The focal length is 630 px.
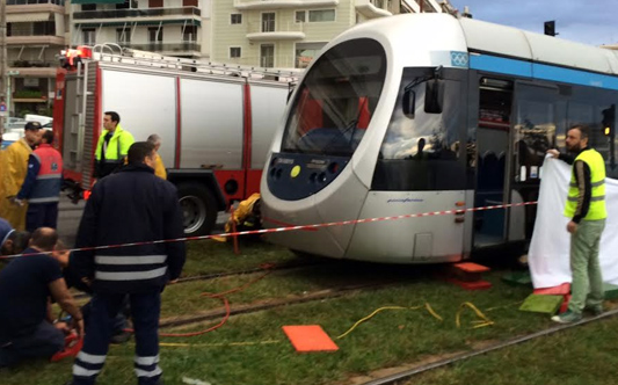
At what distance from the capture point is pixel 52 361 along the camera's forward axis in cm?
481

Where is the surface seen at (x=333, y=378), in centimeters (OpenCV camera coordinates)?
(18, 139, 469)

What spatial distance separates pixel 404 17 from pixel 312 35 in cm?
4162

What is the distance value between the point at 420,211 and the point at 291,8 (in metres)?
43.9

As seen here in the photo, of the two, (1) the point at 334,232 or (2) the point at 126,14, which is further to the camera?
(2) the point at 126,14

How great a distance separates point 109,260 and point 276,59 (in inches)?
1830

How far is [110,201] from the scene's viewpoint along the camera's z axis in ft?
13.3

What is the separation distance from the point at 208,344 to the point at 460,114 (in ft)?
13.1

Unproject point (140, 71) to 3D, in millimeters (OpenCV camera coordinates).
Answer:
(-2577, -1857, 9759)

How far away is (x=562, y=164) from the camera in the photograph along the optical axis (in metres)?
7.30

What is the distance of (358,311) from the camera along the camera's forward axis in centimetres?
641

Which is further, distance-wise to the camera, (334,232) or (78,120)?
(78,120)

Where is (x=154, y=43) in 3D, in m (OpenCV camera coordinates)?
(-12.86, -12.42, 53.10)

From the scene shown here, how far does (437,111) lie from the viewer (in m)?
7.11

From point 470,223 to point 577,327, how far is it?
1.87 meters

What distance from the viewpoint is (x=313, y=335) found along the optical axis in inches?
220

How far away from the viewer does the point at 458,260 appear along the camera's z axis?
759cm

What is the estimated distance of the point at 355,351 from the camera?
17.1ft

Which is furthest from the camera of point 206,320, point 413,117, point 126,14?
point 126,14

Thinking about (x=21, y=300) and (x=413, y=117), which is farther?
(x=413, y=117)

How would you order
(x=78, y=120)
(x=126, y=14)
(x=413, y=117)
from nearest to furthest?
(x=413, y=117), (x=78, y=120), (x=126, y=14)

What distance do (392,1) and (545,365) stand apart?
5290cm

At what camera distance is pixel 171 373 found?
4625 millimetres
